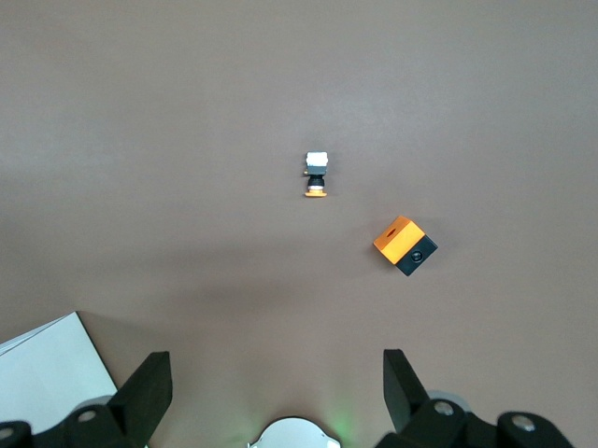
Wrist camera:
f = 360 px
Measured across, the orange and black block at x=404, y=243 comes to 3.3 inches.
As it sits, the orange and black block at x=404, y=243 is 3.0 inches tall.
